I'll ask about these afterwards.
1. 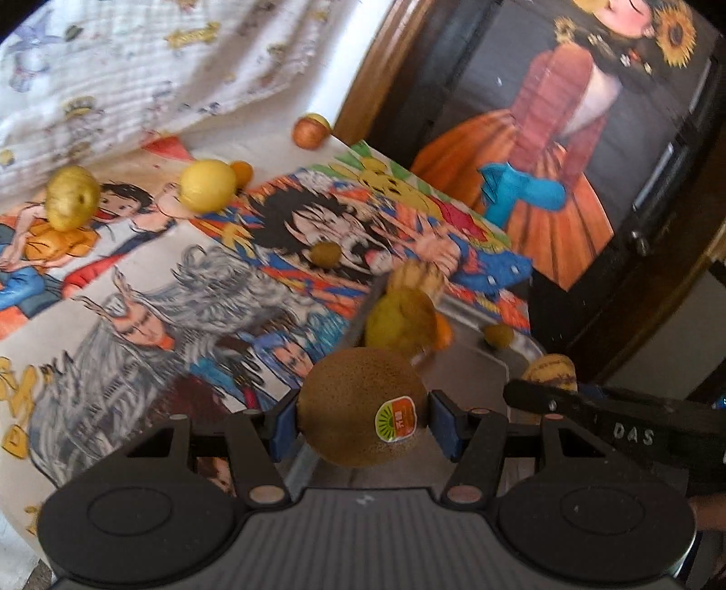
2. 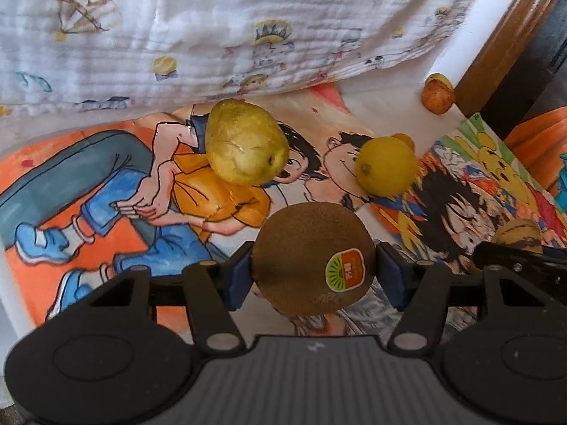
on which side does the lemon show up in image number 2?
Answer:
right
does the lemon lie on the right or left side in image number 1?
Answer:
left
